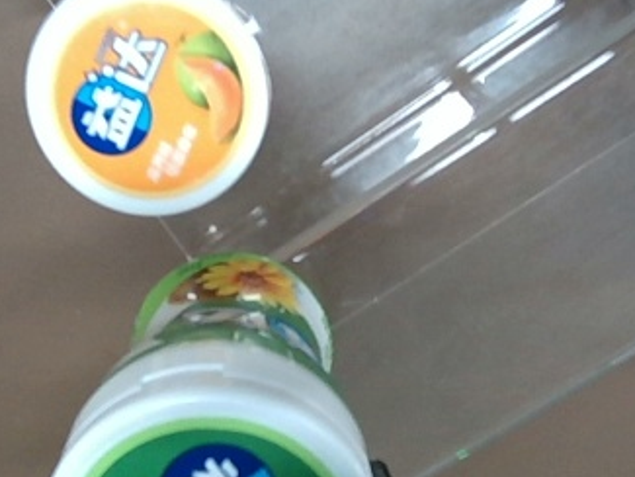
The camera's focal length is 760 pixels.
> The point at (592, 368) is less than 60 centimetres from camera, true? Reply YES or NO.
YES.
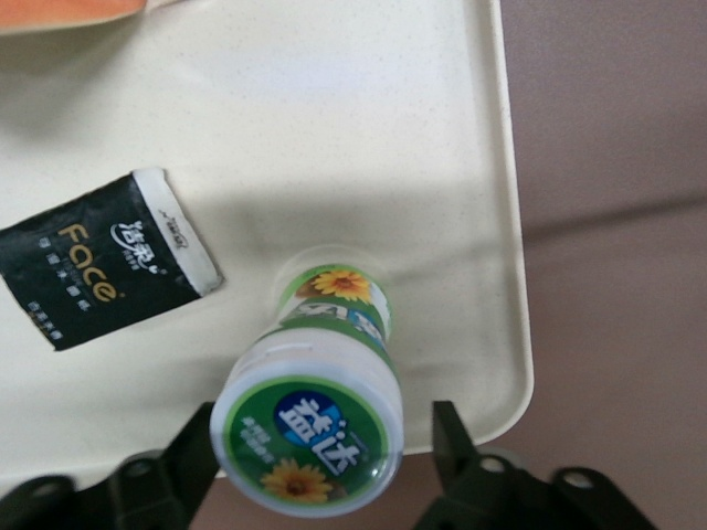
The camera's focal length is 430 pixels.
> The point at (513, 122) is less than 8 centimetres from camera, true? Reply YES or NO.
NO.
